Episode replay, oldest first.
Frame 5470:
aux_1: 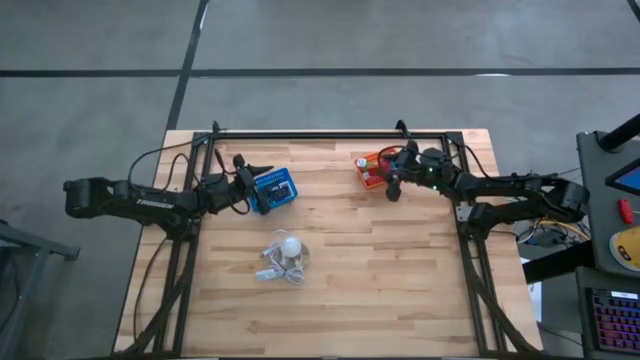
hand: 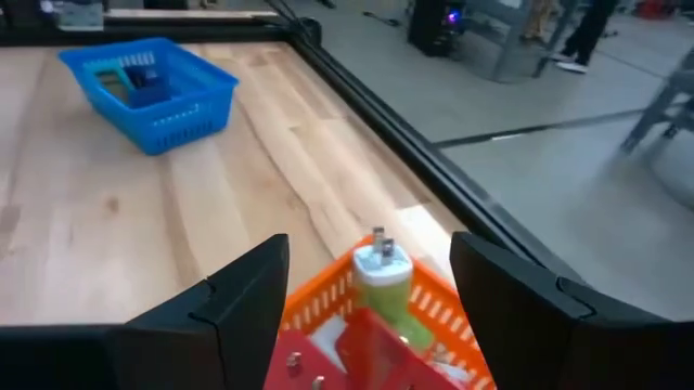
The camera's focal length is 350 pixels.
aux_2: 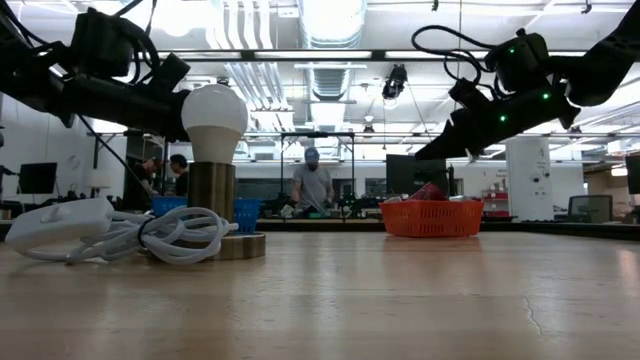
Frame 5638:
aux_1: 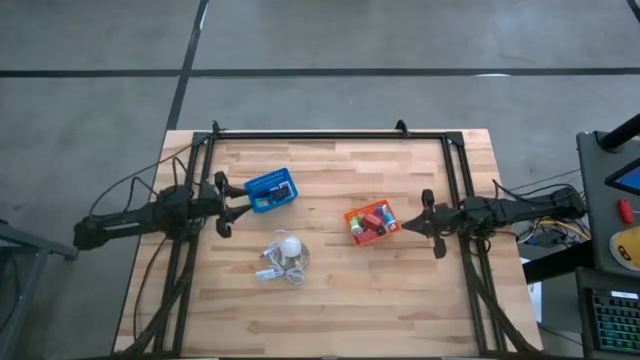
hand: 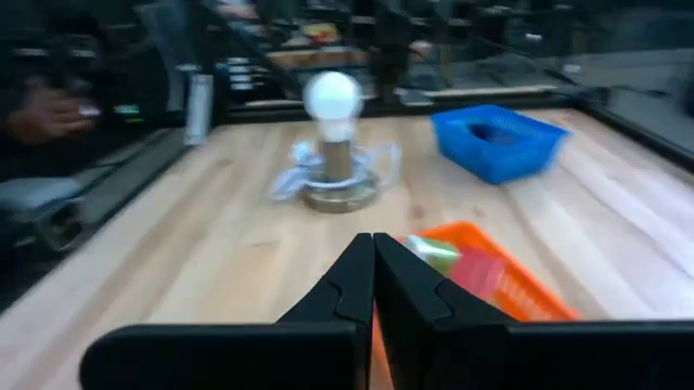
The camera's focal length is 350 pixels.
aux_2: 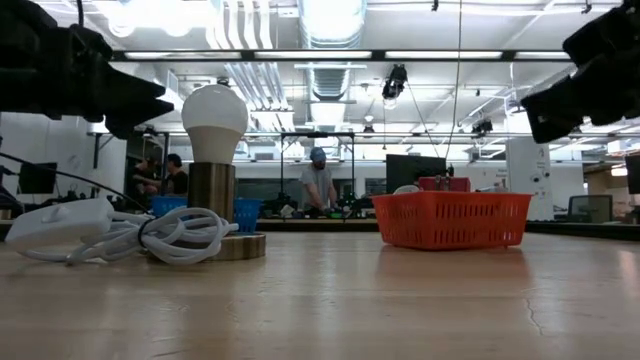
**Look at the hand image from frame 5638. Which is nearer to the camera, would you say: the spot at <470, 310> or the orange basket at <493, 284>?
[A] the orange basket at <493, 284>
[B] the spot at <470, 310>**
B

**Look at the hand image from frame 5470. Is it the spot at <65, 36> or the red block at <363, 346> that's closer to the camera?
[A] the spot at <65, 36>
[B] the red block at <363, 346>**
B

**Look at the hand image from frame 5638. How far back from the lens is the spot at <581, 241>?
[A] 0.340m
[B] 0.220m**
A

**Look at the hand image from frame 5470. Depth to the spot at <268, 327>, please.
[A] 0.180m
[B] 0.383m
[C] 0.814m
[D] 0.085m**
D

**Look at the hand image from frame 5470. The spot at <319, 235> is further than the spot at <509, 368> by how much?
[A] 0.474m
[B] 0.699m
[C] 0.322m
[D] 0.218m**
D

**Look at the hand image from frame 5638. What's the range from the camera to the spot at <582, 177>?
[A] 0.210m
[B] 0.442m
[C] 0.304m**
B

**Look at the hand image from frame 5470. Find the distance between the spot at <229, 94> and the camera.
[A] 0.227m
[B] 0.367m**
B

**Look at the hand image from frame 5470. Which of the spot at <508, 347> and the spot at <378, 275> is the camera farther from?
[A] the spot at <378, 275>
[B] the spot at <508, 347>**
A

